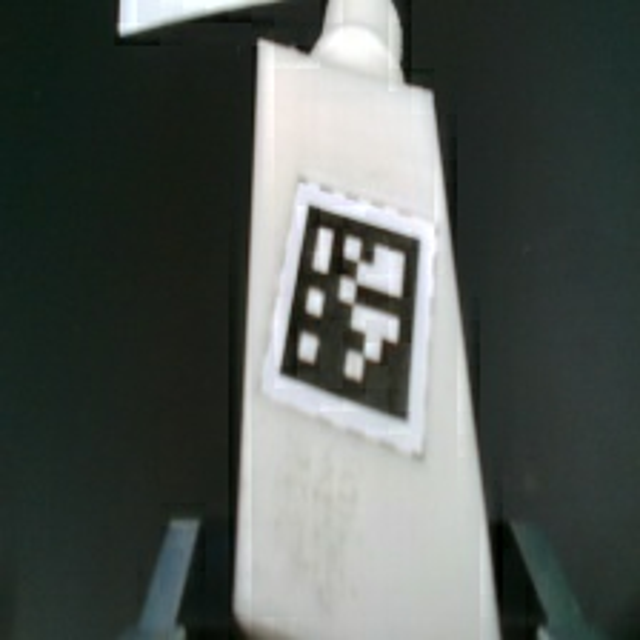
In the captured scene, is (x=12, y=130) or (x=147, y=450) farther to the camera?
(x=12, y=130)

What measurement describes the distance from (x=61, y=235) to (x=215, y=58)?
90 mm

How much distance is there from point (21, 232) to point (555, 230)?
0.251 metres

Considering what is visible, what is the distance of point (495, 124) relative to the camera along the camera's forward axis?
0.739 ft

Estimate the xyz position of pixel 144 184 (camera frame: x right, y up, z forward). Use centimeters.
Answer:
(-8.8, 3.6, 22.1)

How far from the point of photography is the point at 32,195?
22.0 centimetres

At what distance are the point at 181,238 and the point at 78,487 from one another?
7.4cm

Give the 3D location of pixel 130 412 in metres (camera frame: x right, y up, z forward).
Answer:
(-0.083, -0.024, 0.193)

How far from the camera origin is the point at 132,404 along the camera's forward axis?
0.637ft

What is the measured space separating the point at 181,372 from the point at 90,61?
4.57 inches

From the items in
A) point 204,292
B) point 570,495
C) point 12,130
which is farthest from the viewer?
point 12,130

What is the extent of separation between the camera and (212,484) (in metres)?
0.186

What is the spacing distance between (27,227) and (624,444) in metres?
0.272

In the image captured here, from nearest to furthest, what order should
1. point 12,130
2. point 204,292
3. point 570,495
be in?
1. point 570,495
2. point 204,292
3. point 12,130

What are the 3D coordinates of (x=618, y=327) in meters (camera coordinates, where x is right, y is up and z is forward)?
(0.129, -0.003, 0.198)

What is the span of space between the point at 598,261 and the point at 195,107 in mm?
198

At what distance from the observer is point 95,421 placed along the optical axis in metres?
0.193

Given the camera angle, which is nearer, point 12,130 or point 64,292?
point 64,292

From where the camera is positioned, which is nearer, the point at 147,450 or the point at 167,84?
the point at 147,450

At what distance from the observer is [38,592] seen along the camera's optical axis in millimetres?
177

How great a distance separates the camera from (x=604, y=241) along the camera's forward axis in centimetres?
20.8

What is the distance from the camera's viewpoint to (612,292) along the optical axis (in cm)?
20.2

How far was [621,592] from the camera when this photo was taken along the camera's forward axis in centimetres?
17.3
